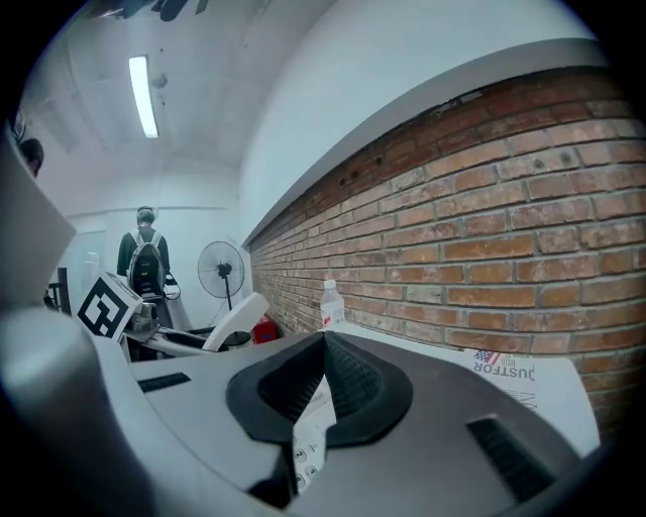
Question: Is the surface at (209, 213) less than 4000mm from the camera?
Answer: yes

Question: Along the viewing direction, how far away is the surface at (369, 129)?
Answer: 391mm

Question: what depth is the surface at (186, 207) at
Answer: 1987mm

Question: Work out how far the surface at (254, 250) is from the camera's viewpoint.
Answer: 2158mm

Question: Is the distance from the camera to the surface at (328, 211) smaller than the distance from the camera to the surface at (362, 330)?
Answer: no

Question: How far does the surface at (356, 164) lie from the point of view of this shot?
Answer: 570mm

